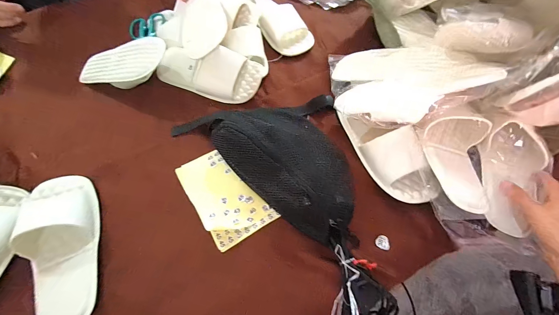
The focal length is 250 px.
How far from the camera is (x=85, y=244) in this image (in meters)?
0.37

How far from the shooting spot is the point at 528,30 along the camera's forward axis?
0.37 m

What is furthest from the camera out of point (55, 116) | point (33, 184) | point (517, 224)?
point (55, 116)

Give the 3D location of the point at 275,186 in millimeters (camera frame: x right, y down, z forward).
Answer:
(-6, 48, 405)

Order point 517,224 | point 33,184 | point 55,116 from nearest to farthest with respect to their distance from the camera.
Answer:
point 517,224 → point 33,184 → point 55,116

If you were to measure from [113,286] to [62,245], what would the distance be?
0.340 ft

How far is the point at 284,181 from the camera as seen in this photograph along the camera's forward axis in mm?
400

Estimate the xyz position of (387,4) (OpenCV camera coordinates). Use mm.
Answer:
(245, -348, 561)

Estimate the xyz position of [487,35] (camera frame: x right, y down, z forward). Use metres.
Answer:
(0.317, -0.185, 0.377)

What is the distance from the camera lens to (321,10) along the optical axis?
2.190ft

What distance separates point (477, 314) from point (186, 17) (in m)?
1.38

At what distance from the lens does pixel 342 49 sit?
59.7cm

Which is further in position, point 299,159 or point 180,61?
point 180,61

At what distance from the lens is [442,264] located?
1046mm

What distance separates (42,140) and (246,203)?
1.327 feet

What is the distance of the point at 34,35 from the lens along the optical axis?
593 mm

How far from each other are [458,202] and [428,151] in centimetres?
8.7

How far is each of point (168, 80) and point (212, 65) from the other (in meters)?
0.13

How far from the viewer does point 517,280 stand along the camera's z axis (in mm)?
355

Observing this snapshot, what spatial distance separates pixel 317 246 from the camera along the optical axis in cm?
37.5

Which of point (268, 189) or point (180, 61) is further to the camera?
point (180, 61)

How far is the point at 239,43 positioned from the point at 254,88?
116mm

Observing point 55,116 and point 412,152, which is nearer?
point 412,152
